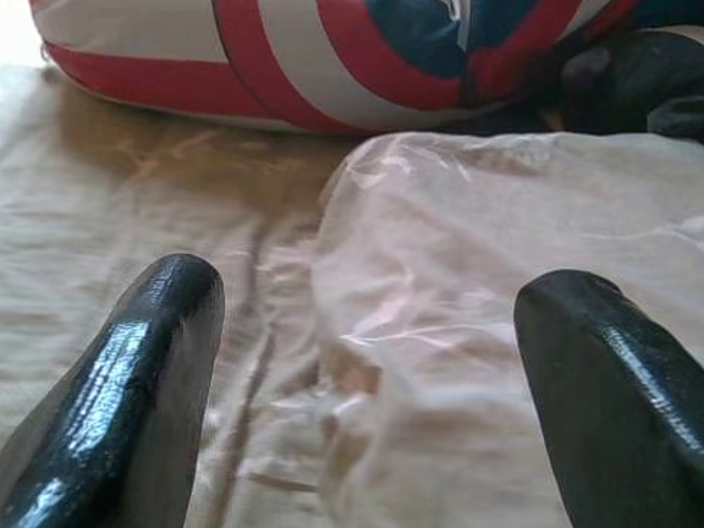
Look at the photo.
[INFO] real distance the surface at (22, 385) to the surface at (251, 299): 19 cm
[INFO] closer one (the surface at (155, 13), the surface at (420, 212)): The surface at (420, 212)
[INFO] the surface at (22, 385) depth: 42 cm
[INFO] sensor-to-surface at (374, 354) distance: 37 cm
[INFO] the surface at (186, 170)–the surface at (420, 212) distance: 29 cm
[INFO] farther one between the surface at (251, 299) and the surface at (186, 170): The surface at (186, 170)
[INFO] depth reading for the surface at (339, 404): 38 cm
[INFO] dist the surface at (155, 13) to the surface at (374, 354): 44 cm
